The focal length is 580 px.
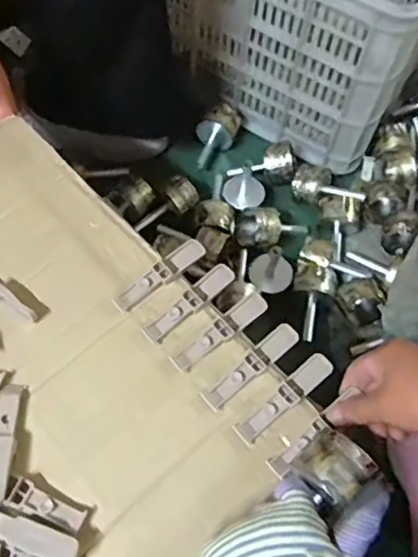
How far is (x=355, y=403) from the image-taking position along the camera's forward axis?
0.460 m

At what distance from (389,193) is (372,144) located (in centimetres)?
12.4

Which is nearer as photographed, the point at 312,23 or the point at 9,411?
the point at 9,411

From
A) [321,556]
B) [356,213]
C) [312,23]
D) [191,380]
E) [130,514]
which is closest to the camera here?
[321,556]

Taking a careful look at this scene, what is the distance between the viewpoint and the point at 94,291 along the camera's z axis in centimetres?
52.5

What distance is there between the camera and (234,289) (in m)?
0.783

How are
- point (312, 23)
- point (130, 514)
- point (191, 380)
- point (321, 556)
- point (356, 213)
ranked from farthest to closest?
point (356, 213), point (312, 23), point (191, 380), point (130, 514), point (321, 556)

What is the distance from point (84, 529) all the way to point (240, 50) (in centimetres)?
70.5

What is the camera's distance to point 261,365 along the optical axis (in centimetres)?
49.0

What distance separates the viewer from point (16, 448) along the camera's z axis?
17.86 inches

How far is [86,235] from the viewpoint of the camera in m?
0.549

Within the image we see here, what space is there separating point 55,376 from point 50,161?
0.720ft

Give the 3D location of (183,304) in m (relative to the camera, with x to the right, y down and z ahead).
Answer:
(-0.023, 0.024, 0.511)

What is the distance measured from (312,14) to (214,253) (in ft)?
1.095

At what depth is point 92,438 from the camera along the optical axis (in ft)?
1.547

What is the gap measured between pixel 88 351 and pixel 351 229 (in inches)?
20.30

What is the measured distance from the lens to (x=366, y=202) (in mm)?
889

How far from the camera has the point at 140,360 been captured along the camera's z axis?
1.631ft

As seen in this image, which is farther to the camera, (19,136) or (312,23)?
(312,23)

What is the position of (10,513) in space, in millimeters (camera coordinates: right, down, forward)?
(-150, 178, 426)

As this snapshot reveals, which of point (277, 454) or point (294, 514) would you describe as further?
point (277, 454)

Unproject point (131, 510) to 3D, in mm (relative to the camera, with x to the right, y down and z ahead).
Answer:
(-61, 182, 446)

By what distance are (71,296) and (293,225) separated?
45.5 cm
